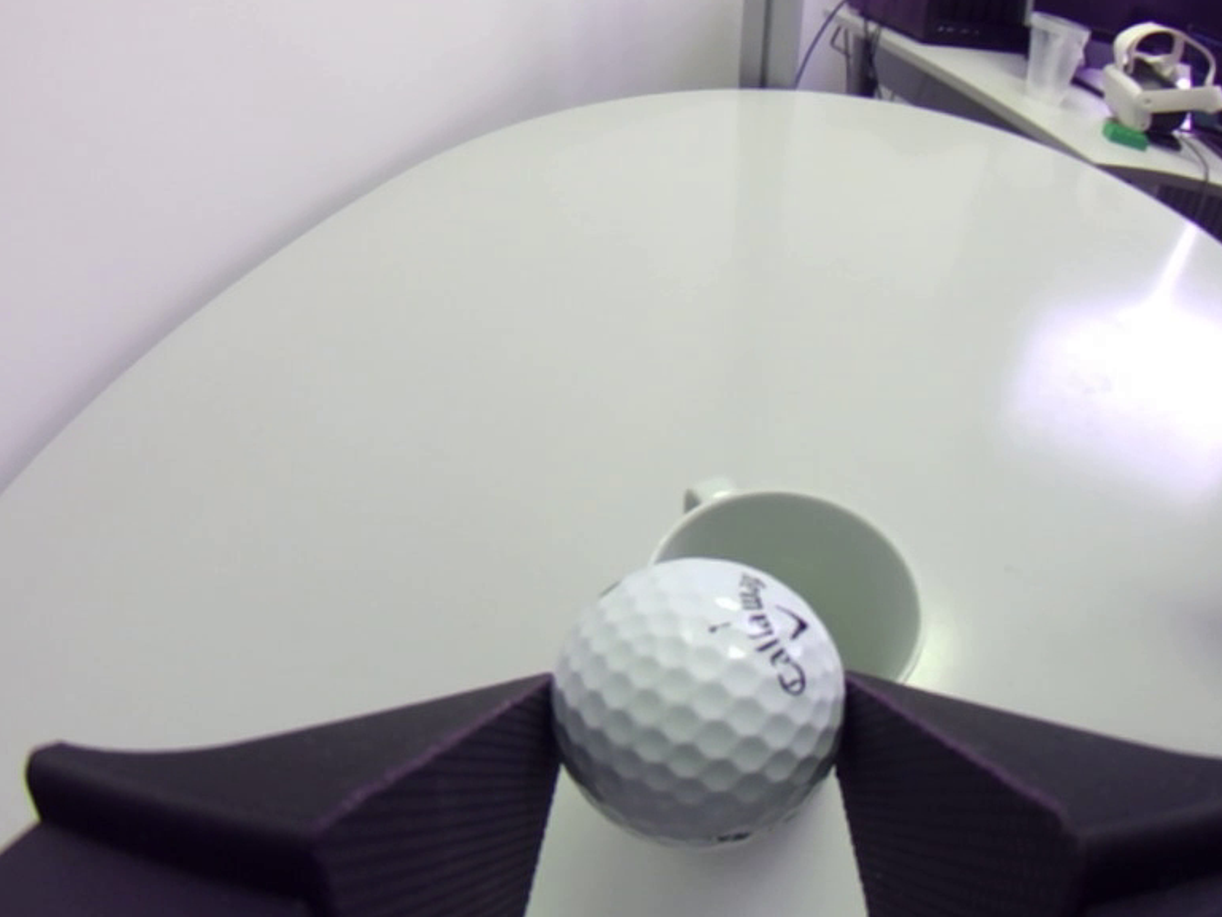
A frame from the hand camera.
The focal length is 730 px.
Query: Which of the cup or the white golf ball could the wrist camera touch with a shorter straight move?
(a) the cup
(b) the white golf ball
Result: b
Query: After mirroring the image top-to-bottom, which would appear higher, the white golf ball or the cup?
(a) the cup
(b) the white golf ball
Result: b
Query: If the photo is cropped starting at the lower edge, would the white golf ball be removed before the cup?
(a) yes
(b) no
Result: a
